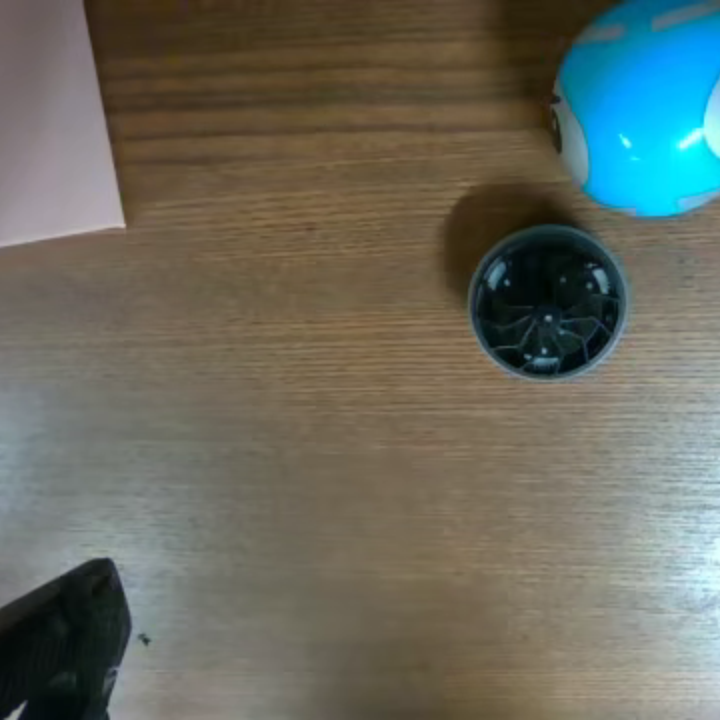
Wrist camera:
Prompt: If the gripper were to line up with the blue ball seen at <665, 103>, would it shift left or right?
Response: right

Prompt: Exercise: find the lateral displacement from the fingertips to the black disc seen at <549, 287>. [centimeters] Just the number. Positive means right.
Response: 3.5

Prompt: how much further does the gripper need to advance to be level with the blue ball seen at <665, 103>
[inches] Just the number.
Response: 4.0

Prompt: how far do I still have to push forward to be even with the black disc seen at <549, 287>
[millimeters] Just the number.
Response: 129

